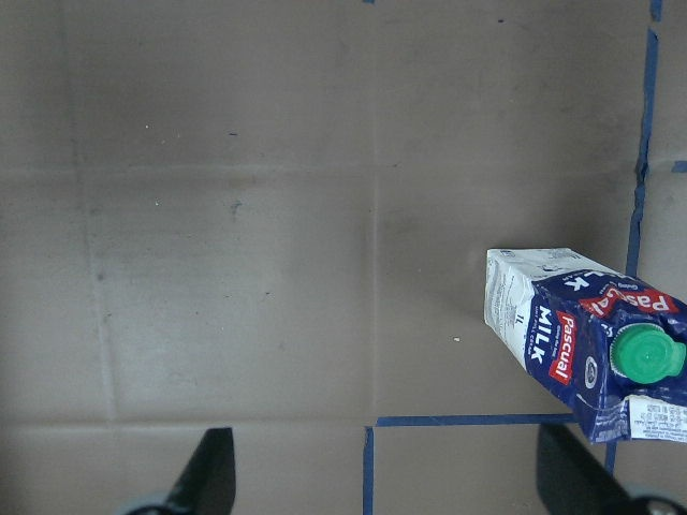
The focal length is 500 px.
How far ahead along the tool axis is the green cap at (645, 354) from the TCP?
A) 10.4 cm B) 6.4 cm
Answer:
A
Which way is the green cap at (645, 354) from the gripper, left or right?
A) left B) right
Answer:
B
